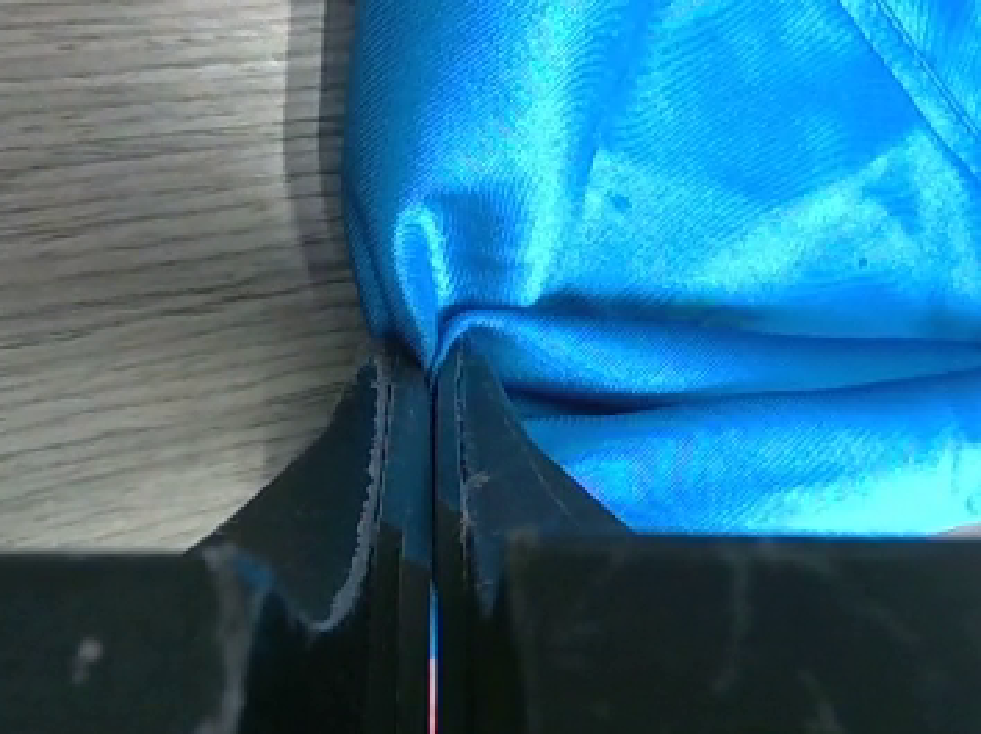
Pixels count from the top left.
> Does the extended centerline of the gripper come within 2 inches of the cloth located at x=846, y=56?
nope
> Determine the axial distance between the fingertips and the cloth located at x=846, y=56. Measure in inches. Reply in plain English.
1.9 inches more.
